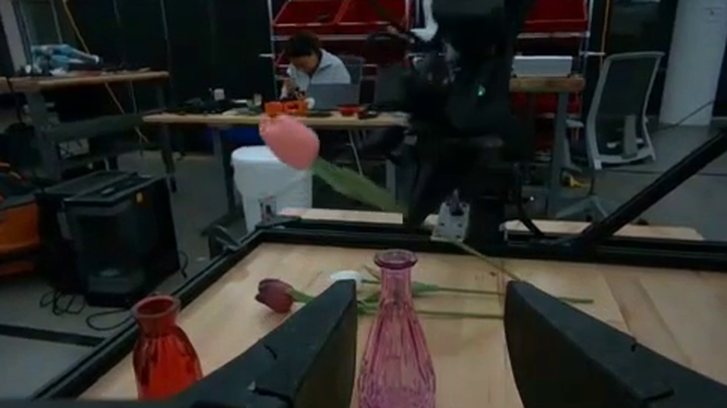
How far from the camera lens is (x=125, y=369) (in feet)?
1.635

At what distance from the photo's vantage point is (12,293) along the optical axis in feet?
8.111

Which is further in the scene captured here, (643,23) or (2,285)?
(643,23)

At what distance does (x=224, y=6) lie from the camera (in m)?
3.935

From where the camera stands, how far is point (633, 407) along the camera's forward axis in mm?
57

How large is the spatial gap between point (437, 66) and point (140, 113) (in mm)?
3757

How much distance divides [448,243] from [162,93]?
141.21 inches

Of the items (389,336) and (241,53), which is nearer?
(389,336)

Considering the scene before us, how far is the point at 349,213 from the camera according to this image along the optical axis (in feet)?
2.980

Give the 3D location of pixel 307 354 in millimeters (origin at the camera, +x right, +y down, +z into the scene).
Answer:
(-8, 22, 70)

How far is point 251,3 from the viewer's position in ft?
12.775

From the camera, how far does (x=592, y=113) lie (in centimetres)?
269.1

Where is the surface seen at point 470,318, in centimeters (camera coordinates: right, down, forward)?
(12.7, 13.5, 56.0)

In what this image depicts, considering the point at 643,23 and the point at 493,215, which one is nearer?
the point at 493,215

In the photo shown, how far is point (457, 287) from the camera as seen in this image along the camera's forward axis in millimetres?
636

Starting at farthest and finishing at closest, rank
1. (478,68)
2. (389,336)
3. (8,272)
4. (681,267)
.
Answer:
1. (8,272)
2. (681,267)
3. (478,68)
4. (389,336)

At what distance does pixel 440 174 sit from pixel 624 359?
37.9 centimetres

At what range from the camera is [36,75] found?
3.316 meters

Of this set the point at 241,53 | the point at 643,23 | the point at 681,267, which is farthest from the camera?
the point at 643,23

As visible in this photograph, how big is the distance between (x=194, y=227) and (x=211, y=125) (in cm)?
66.9

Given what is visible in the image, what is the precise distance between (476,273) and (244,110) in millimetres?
2777

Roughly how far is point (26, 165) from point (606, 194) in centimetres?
375.2

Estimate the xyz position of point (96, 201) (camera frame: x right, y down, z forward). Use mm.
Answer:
(-1179, -8, 2225)
